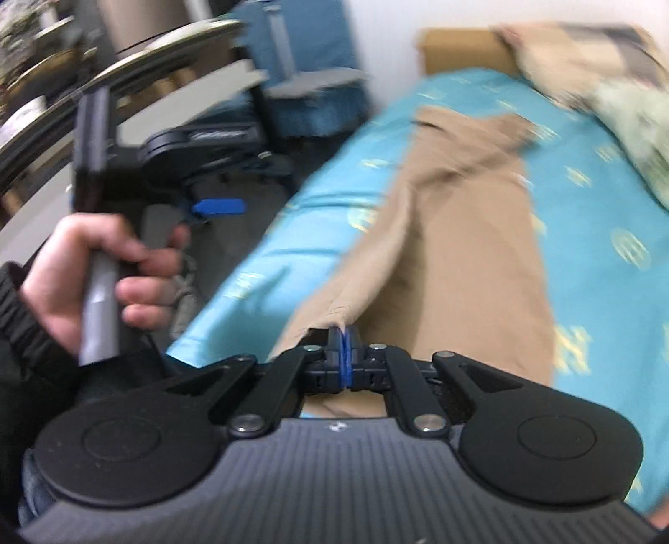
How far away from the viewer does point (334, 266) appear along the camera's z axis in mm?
409

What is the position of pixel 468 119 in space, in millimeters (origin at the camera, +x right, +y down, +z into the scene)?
(252, -274, 528)

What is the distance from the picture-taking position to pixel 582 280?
0.28 metres

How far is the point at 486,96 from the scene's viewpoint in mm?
731

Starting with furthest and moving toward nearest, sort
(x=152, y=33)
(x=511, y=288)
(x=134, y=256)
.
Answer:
1. (x=152, y=33)
2. (x=511, y=288)
3. (x=134, y=256)

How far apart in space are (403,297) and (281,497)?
0.30 meters

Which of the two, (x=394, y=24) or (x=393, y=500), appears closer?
(x=393, y=500)

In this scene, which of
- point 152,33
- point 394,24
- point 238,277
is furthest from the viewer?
point 152,33

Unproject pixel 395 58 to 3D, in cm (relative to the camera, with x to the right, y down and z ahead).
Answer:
(25.1, -90.9, 118.7)

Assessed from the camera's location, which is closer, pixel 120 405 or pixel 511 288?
pixel 120 405

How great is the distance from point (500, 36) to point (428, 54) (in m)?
0.30

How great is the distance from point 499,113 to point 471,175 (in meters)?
0.35

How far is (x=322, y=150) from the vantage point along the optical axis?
65.16 inches

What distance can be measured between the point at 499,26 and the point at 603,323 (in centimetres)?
107.6

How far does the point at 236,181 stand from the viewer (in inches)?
67.37

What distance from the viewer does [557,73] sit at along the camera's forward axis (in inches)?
25.03

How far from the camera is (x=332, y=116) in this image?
3.671 ft

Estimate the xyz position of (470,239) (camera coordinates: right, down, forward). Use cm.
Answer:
(16.1, -2.5, 36.2)

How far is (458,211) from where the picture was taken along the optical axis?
0.41 meters

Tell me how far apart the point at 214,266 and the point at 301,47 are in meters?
1.12

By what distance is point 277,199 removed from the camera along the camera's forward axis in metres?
1.41

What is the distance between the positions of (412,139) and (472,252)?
0.33 m
